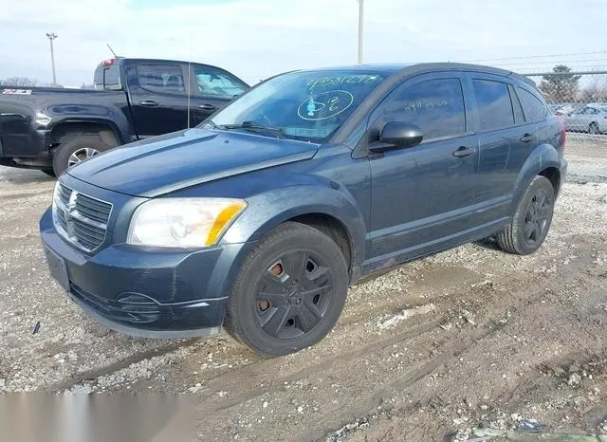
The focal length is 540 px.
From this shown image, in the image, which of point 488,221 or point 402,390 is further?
point 488,221

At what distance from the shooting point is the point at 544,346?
332 cm

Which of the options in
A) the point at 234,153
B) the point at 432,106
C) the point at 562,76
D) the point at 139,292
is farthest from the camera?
the point at 562,76

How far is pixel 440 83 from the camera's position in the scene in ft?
13.2

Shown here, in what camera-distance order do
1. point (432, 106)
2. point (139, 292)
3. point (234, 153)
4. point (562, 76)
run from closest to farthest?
point (139, 292), point (234, 153), point (432, 106), point (562, 76)

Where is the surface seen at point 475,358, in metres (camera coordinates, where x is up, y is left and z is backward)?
(-0.81, -1.02, -3.18)

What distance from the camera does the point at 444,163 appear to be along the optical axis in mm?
3822

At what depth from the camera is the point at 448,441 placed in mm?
2426

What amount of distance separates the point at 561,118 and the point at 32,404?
5236 mm

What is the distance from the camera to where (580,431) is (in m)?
2.50

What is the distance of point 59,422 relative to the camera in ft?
8.68

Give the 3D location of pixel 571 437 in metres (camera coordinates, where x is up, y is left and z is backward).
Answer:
(-0.99, -1.22, -2.44)

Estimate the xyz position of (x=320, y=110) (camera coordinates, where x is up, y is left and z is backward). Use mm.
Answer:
(751, -113, -3645)

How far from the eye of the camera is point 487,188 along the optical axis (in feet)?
14.0

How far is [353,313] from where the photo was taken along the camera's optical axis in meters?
3.79

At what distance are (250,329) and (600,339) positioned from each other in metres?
2.25

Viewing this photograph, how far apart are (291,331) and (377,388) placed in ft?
1.99

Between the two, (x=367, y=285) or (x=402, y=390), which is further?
(x=367, y=285)

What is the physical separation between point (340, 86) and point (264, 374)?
2.03 meters

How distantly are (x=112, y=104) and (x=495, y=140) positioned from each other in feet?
19.2

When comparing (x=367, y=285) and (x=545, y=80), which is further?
(x=545, y=80)

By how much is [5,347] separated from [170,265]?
57.0 inches

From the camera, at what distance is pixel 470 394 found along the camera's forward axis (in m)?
2.81
